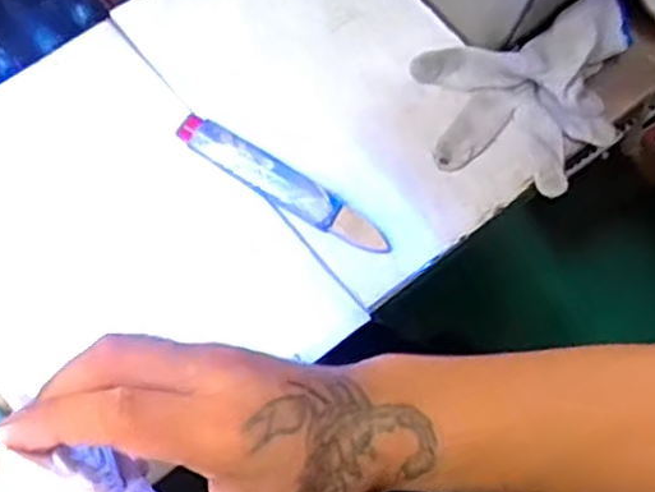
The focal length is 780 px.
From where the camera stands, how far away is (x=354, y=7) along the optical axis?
1.950ft

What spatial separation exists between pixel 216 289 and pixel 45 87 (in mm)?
195

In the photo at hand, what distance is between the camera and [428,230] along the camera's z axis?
1.791 ft

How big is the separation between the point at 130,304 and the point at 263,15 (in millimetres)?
238

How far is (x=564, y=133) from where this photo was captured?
583 mm

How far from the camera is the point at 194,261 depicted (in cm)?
53.0

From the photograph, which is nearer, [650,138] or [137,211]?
[137,211]

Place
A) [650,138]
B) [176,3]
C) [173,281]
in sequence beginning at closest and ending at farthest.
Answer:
1. [173,281]
2. [176,3]
3. [650,138]

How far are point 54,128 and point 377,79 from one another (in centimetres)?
23.7

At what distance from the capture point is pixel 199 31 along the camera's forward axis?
0.583m

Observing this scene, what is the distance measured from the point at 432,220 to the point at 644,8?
24.1 centimetres

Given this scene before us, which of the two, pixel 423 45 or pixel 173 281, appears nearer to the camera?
pixel 173 281

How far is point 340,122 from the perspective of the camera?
56.7 centimetres

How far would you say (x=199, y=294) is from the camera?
52.8 centimetres

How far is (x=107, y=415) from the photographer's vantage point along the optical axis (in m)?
0.281

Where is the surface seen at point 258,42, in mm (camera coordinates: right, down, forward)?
(-52, -152, 582)

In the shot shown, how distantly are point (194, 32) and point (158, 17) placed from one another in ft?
0.096

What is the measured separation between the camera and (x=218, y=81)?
0.579 metres

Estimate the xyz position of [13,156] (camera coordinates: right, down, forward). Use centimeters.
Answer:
(-22.3, -6.4, 53.7)

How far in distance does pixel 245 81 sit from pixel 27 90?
0.523 ft

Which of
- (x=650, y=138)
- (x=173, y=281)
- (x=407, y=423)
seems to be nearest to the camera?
(x=407, y=423)

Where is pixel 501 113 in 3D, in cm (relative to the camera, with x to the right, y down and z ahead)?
(12.5, -9.6, 57.9)

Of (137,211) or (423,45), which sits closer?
(137,211)
